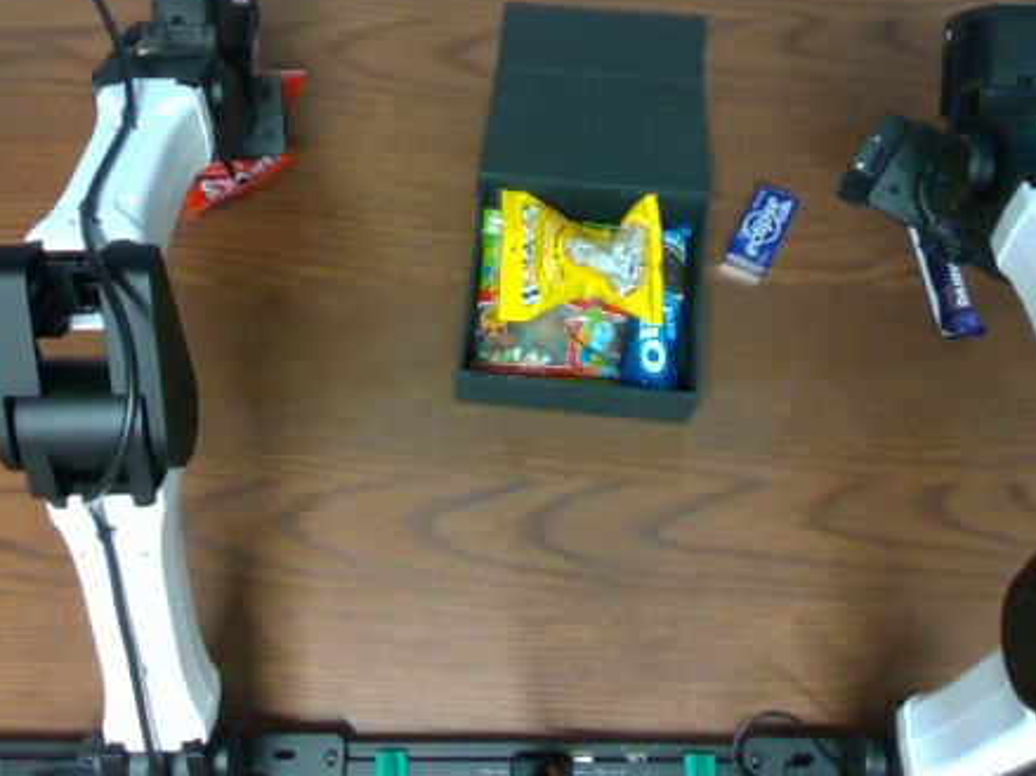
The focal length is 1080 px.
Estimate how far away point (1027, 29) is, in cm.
61.0
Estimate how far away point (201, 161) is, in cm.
69.7
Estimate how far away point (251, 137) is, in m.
0.886
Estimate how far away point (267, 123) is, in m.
0.886
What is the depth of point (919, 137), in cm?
73.9
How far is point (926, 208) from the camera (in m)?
0.705
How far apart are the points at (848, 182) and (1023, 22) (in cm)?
18.4
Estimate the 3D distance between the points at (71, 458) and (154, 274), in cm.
11.0
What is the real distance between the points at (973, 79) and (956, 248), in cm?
14.2
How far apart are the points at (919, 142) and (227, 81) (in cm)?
47.4
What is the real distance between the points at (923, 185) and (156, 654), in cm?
56.3
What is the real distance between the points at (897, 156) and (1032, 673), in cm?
38.1
